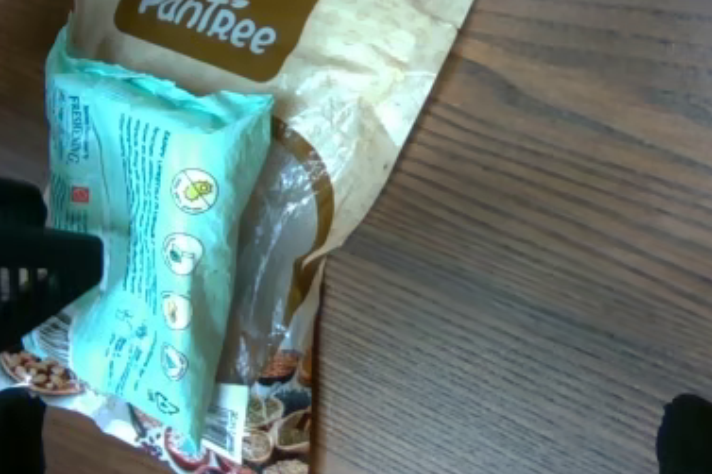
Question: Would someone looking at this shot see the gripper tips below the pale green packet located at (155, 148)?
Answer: yes

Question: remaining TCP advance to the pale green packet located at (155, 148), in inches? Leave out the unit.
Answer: 3.4

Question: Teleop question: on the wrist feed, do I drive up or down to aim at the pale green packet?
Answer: up

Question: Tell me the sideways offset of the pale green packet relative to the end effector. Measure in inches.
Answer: 2.3 to the left

